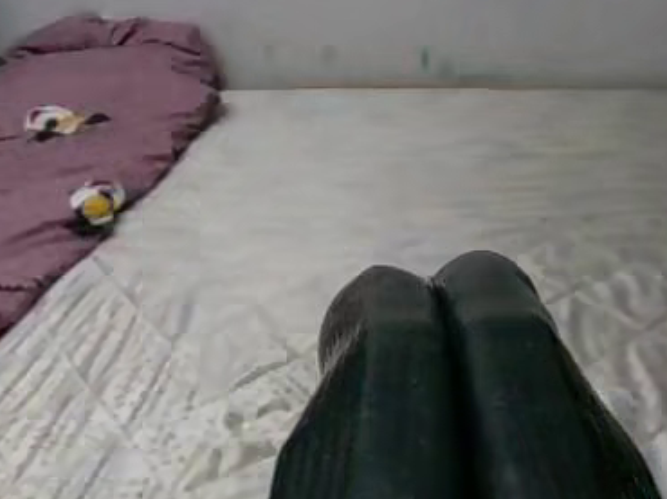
Depth reading at pixel (484, 381)?
A) 3.2cm B) 15.2cm C) 33.0cm D) 7.0cm
-> D) 7.0cm
Which is nearest the camera out of pixel (368, 190) and pixel (512, 334)?
A) pixel (512, 334) B) pixel (368, 190)
-> A) pixel (512, 334)
Which sits further from the lens, pixel (110, 400) or pixel (199, 90)?
A) pixel (199, 90) B) pixel (110, 400)
-> A) pixel (199, 90)
If I'm looking through this camera, how far away is pixel (71, 267)?
A) 661.2cm B) 177.4cm C) 91.9cm D) 342.5cm
-> C) 91.9cm
